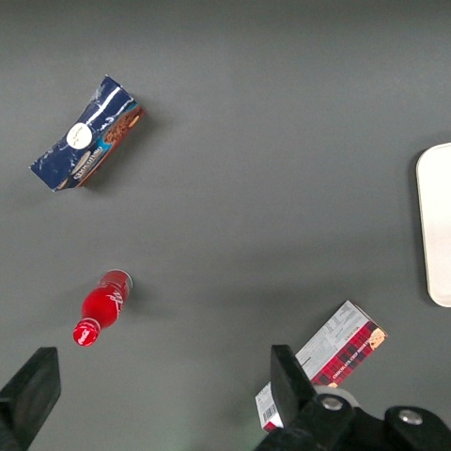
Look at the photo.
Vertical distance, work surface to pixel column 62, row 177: 0.147 m
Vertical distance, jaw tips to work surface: 0.429 m
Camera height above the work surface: 0.580 m
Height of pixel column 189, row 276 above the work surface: 0.000 m
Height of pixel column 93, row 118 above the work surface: 0.148 m
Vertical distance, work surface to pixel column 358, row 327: 0.079 m
